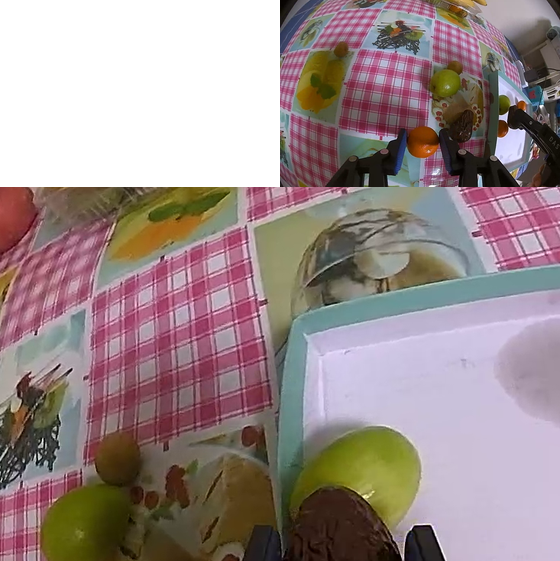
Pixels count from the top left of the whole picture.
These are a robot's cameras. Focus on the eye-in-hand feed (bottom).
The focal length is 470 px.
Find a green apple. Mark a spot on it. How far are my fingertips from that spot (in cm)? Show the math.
Where the fingertips would meet: at (341, 548), depth ≈ 12.9 cm
Green apple: at (367, 471), depth ≈ 15.2 cm
Ahead = object depth - fingertip depth = 15.2 - 12.9 = 2.3 cm
Right of the fingertips ≈ 0.9 cm
Down from the fingertips ≈ -1.9 cm
Distance = sqrt(ahead^2 + right^2 + down^2) = sqrt(2.3^2 + 0.9^2 + (-1.9)^2) = 3.1 cm
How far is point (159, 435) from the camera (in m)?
0.227
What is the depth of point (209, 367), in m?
0.235
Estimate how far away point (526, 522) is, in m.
0.163
